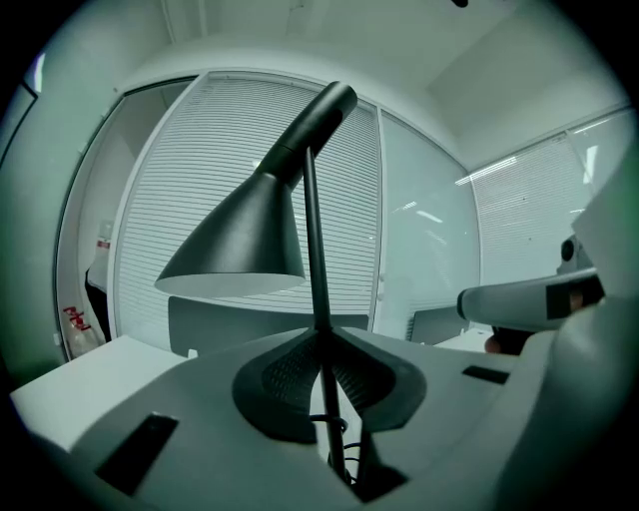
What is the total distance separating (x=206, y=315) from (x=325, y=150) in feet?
2.864

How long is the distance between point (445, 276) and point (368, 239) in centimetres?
66.1

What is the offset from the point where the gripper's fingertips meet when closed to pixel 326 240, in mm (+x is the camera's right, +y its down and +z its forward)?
(16, -114, 506)

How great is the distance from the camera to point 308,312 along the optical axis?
1.827 ft

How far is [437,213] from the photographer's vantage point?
0.849 meters

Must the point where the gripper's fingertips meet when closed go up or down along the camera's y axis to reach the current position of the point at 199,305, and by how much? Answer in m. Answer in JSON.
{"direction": "down", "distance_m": 0.127}

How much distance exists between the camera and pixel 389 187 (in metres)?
0.735

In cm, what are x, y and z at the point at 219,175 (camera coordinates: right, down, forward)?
(-41.6, -32.5, 50.3)

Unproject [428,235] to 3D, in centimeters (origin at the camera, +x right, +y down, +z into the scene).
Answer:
(65.4, -12.0, 79.9)

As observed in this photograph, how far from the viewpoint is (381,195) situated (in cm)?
70.3

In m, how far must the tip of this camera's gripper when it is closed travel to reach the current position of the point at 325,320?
0.010

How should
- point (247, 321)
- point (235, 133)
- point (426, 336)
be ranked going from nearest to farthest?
1. point (247, 321)
2. point (235, 133)
3. point (426, 336)

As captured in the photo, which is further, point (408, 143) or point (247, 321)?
point (408, 143)

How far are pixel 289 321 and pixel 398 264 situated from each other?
57.7 cm

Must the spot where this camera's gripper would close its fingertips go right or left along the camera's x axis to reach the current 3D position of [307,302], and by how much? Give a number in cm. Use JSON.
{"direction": "left", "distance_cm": 6.3}

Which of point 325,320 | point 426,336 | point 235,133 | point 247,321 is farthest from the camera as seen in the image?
point 426,336

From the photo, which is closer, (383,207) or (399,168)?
(383,207)

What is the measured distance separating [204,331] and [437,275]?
121.4cm

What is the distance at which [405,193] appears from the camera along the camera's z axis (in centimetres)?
76.9

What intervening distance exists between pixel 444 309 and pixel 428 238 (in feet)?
1.523

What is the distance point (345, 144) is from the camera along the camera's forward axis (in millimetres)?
690

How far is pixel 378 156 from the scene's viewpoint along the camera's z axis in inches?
29.02

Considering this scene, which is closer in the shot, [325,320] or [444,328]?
[325,320]

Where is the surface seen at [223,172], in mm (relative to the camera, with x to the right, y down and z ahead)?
(-402, -339, 509)

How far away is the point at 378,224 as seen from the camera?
697mm

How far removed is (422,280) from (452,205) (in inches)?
28.71

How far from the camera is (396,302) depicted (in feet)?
2.267
